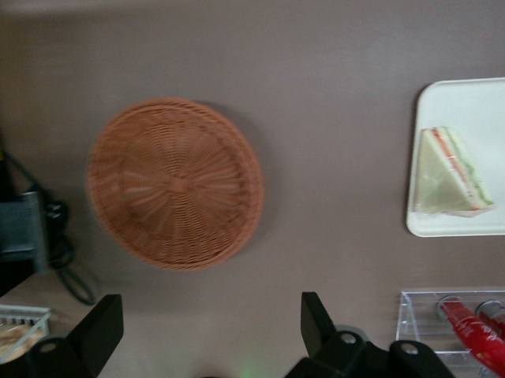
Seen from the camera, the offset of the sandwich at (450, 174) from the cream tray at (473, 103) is 16 mm left, 111 mm down and 32 mm forward.
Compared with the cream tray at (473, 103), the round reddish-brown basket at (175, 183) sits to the left in the photo.
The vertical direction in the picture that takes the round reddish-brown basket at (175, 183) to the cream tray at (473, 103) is up.
